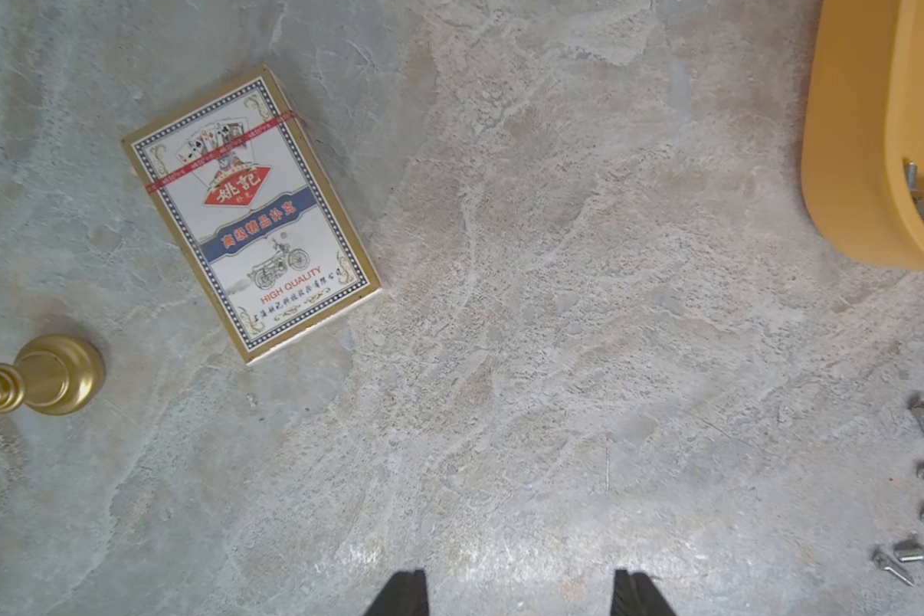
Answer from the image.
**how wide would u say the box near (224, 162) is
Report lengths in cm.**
5.6 centimetres, roughly.

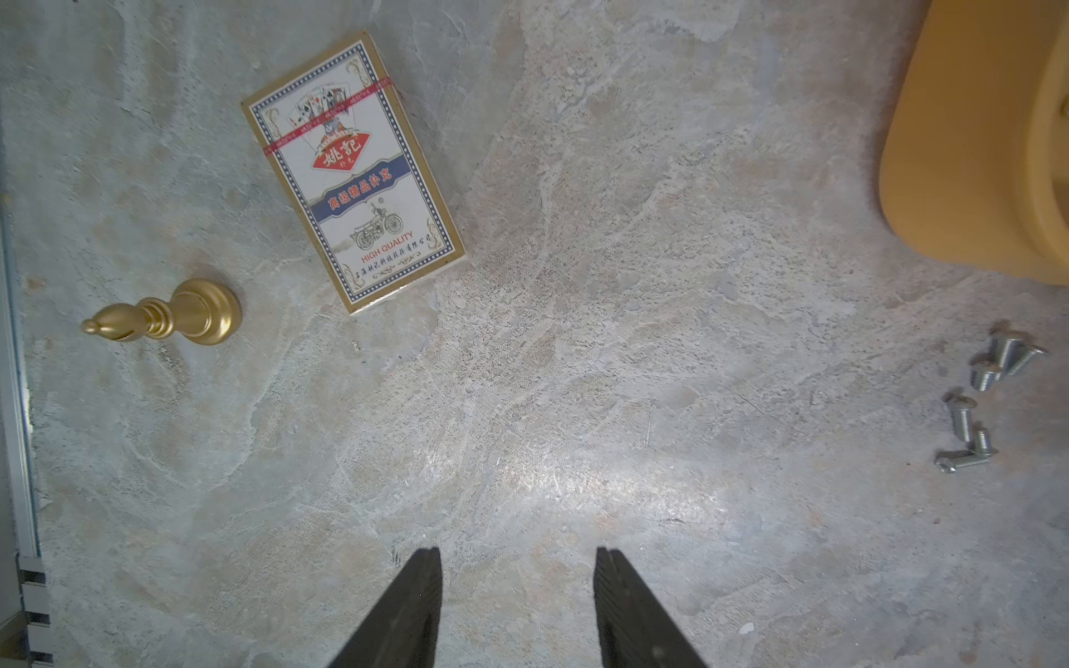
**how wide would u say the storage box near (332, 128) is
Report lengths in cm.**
5.6 centimetres, roughly.

